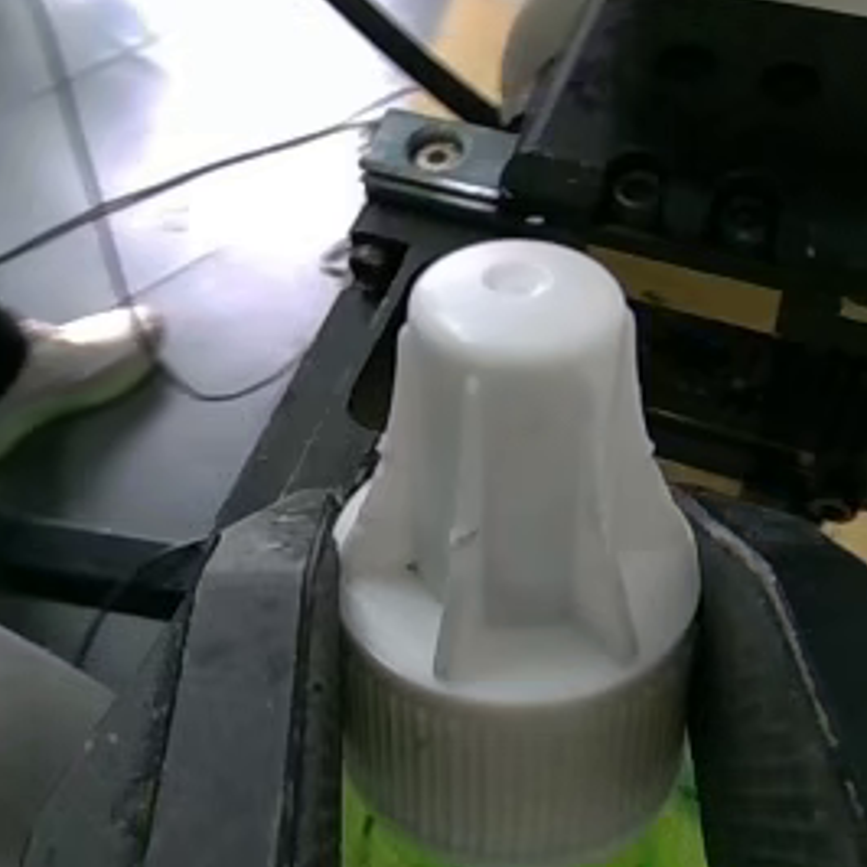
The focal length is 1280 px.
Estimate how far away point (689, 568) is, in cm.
8.6
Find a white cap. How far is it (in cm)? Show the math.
Location: (516, 542)
Edges: (345, 566), (693, 551)
Span in the image = √((693 − 345)² + (566 − 551)²) = 348 px
Physical span ≈ 2.4 cm
Depth = focal length × physical span / span in the image = 1280 × 2.4 / 348 = 8.8 cm
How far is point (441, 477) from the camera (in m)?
0.081
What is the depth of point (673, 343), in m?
0.135
